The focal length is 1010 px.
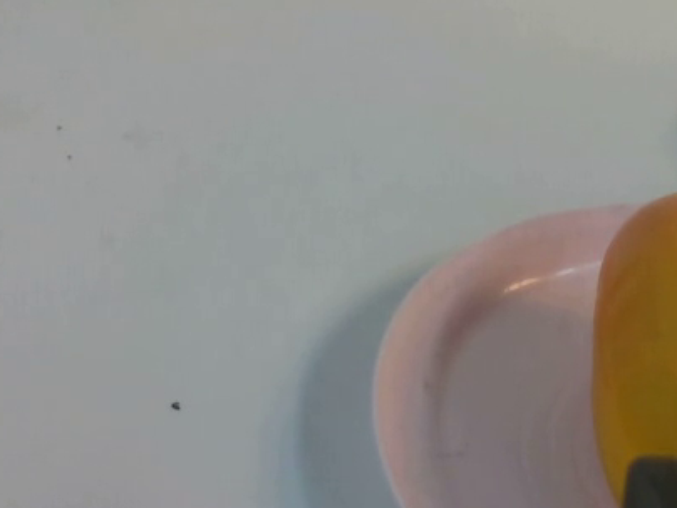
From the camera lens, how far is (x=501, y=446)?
0.272 metres

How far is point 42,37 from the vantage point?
45.5cm

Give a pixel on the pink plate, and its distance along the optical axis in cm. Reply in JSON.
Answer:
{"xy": [493, 440], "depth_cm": 27.3}

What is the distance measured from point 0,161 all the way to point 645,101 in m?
0.256

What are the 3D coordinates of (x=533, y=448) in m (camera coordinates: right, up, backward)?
(0.053, -0.053, -0.272)

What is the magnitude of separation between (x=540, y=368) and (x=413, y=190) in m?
0.099

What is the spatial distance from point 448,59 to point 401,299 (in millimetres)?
161

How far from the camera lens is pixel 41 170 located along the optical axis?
376 millimetres

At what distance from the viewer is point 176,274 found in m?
0.330

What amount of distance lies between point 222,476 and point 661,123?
9.47 inches

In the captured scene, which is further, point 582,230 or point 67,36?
point 67,36

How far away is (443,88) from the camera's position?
428 mm

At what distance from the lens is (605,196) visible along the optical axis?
368 mm

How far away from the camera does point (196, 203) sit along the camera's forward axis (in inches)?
14.21

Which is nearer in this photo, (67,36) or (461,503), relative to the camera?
(461,503)

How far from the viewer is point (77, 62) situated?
17.26 inches

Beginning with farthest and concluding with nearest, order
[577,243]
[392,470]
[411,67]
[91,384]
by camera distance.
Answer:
[411,67], [577,243], [91,384], [392,470]

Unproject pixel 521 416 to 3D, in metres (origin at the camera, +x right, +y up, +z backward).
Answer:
(0.051, -0.045, -0.280)
